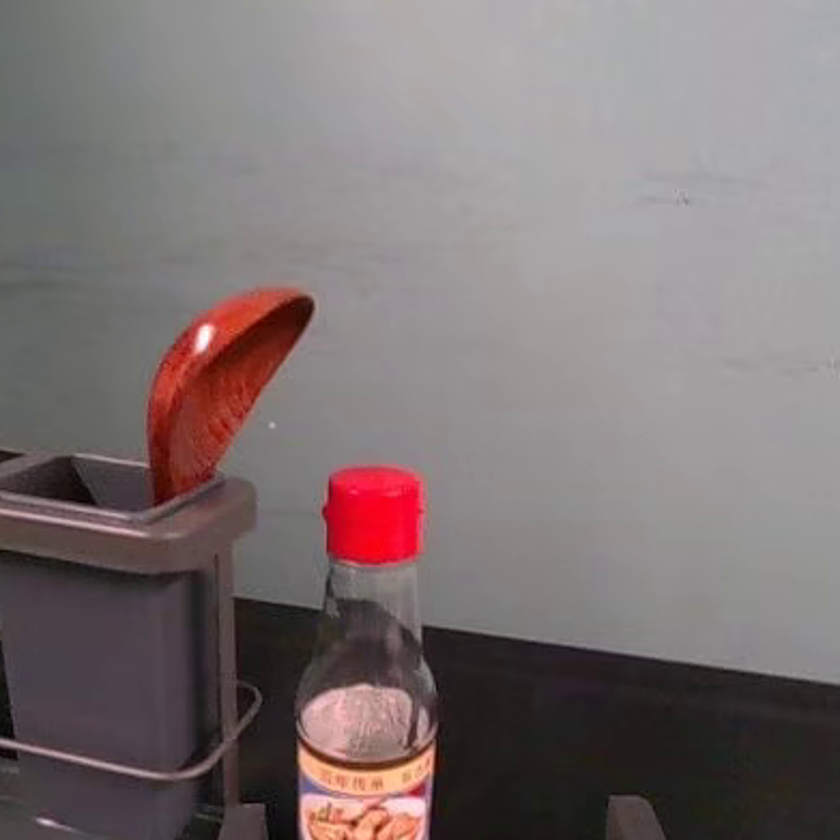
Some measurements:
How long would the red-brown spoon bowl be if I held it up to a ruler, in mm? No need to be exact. Physically, the red-brown spoon bowl is about 61 millimetres in length.
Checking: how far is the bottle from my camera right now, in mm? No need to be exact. The camera depth at the bottle is 254 millimetres.
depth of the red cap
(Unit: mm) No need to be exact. Along the camera's viewing axis, the red cap is 237 millimetres out.
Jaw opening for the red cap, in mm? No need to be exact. Measured across, the red cap comes to 27 millimetres.
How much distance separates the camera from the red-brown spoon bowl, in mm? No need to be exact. The z-distance from the camera to the red-brown spoon bowl is 225 millimetres.
